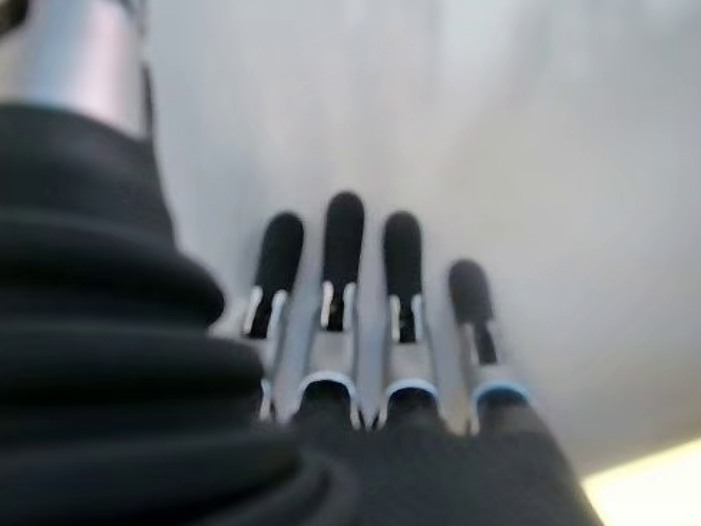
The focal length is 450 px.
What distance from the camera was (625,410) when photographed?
13.5cm

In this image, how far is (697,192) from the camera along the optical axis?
0.143 meters

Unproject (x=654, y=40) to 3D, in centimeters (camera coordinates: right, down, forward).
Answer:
(9.9, -7.3, 14.7)

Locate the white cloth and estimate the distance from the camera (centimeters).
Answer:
(531, 144), 14.8 centimeters

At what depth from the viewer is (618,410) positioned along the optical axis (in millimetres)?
135

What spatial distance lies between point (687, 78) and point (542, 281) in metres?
0.082

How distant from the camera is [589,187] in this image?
0.145m

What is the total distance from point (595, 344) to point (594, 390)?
1.3 centimetres

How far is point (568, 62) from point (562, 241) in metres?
0.059

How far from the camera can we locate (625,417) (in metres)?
0.135

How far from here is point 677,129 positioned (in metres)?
0.145

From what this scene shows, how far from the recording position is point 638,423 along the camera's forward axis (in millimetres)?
135

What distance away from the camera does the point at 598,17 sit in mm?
147

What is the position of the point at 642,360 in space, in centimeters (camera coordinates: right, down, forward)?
(8.7, 2.9, 13.7)
